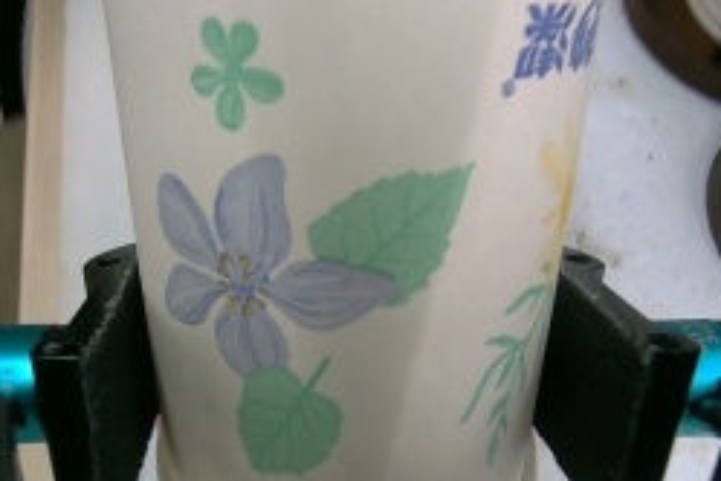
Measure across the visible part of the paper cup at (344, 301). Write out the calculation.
Real size ≈ 5.3 cm
Edges: (146, 301), (548, 301)
Size in pixels = 548 − 146 = 402 px
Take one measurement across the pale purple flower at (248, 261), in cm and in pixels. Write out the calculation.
Real size ≈ 2.4 cm
Edges: (167, 175), (312, 329)
Size in pixels = √((312 − 167)² + (329 − 175)²) = 212 px
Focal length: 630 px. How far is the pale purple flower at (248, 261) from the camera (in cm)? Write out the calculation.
Distance from the camera = focal length × real size / size in pixels = 630 × 2.4 / 212 = 7.1 cm
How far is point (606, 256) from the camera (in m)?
0.210
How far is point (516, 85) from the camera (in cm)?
6.2
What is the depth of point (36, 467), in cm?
18.2
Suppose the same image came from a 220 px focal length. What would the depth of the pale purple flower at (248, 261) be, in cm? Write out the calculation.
Distance from the camera = focal length × real size / size in pixels = 220 × 2.4 / 212 = 2.5 cm
